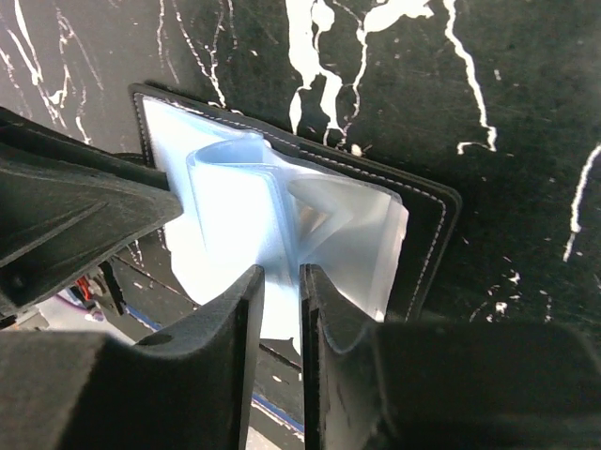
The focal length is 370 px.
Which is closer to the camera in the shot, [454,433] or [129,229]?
[454,433]

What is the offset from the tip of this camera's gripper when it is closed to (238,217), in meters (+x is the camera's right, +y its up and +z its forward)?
(-0.018, 0.022, 0.004)

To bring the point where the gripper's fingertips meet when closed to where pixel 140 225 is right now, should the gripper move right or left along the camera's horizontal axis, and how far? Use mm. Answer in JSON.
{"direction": "left", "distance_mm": 67}

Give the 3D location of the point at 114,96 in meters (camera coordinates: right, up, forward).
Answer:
(-0.099, 0.070, 0.194)

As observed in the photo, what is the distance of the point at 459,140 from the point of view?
10.7 cm

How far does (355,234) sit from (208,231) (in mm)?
71

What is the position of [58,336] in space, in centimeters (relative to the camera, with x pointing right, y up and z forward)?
(-2.2, -1.0, 3.3)

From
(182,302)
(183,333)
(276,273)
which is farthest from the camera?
(182,302)

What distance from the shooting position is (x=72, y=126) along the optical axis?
23.7 cm

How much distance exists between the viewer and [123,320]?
38.4 centimetres

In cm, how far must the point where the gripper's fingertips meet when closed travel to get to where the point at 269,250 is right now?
0.9

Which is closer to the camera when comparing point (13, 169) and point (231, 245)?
point (13, 169)

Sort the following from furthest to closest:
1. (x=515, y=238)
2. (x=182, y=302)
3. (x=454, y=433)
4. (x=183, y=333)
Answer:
1. (x=182, y=302)
2. (x=515, y=238)
3. (x=183, y=333)
4. (x=454, y=433)

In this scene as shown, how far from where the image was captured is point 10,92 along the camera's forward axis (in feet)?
0.875

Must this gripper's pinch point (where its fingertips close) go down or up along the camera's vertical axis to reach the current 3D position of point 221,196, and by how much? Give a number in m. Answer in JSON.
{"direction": "up", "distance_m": 0.030}

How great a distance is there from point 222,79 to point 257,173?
0.042 metres

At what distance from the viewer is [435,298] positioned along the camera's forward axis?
0.459 ft

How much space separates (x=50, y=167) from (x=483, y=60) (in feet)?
0.489

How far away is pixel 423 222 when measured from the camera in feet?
0.396

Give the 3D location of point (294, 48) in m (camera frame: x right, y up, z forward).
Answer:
(-0.002, 0.060, 0.122)

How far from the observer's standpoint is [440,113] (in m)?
0.106

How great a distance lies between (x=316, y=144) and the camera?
13.4 cm

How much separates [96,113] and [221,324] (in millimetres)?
188

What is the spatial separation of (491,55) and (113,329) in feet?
1.504

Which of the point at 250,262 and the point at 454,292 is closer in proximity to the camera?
the point at 454,292

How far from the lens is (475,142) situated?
0.105 m

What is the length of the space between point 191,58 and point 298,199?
7.4 cm
